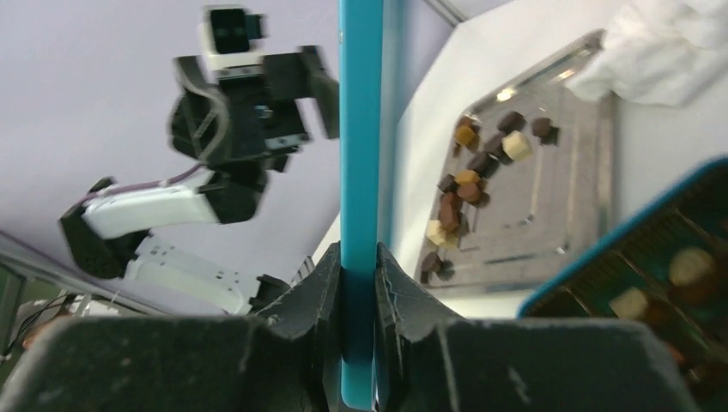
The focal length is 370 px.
The distance between the lens and the point at (606, 129) is 38 centimeters.
In the real scene, the point at (329, 262) and the point at (556, 179) are separated by 37 centimeters, point to point.
Measured from the camera, the point at (425, 250) is 53 centimeters away.
Looking through the camera, the point at (132, 103) is about 79 centimeters away.
Checking the point at (500, 83) against the point at (556, 179), the farther from the camera turns out to be the point at (500, 83).
